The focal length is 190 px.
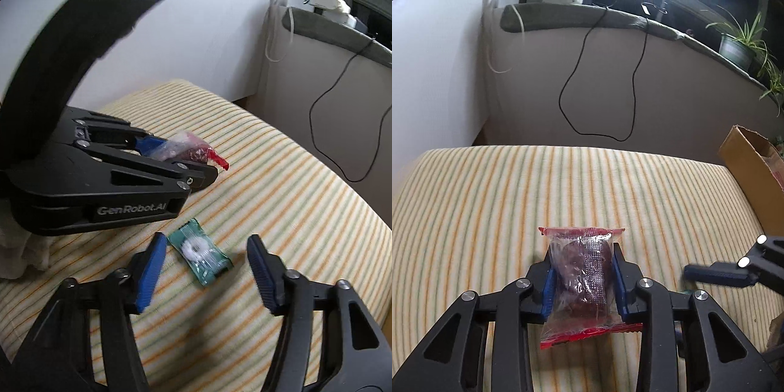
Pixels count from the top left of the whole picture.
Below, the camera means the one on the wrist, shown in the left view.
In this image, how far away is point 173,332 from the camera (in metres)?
0.098

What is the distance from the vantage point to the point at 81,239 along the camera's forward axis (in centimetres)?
13.4

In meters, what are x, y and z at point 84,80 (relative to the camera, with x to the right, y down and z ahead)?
(-0.186, -0.187, 0.221)

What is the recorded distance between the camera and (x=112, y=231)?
0.140 metres

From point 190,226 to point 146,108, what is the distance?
7.52 inches

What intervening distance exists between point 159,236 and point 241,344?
0.092 m

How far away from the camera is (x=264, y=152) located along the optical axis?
0.599 feet

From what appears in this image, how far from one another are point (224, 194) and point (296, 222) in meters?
0.067

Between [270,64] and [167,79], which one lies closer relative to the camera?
[167,79]

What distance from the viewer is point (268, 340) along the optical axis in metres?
0.091

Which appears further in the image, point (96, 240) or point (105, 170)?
point (96, 240)

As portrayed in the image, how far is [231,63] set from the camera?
0.377m

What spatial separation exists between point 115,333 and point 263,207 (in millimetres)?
138

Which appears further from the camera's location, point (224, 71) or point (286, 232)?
point (224, 71)

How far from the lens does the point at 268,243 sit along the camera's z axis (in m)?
0.131

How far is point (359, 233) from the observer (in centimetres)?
12.6

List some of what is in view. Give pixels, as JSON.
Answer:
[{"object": "small green wrapped ring candy", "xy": [199, 252]}]

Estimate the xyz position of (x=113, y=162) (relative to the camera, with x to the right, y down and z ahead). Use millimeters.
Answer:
(-42, -16, 86)
